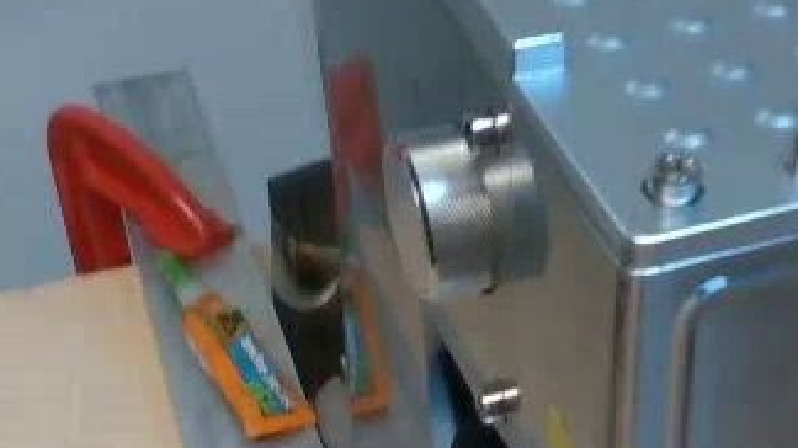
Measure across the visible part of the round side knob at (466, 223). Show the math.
True size ~ 3.6 cm
Endpoints: (447, 128), (480, 292)
Apparent size = sqrt((480 - 447)**2 + (292 - 128)**2) = 167 px
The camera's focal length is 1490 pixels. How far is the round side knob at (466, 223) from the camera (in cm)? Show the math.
Distance from the camera = focal length * true size / apparent size = 1490 * 3.6 / 167 = 32.1 cm
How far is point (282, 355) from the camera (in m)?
0.605
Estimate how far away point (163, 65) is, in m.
1.255
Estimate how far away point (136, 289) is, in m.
0.724
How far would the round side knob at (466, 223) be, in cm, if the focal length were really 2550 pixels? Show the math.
Distance from the camera = focal length * true size / apparent size = 2550 * 3.6 / 167 = 55.0 cm
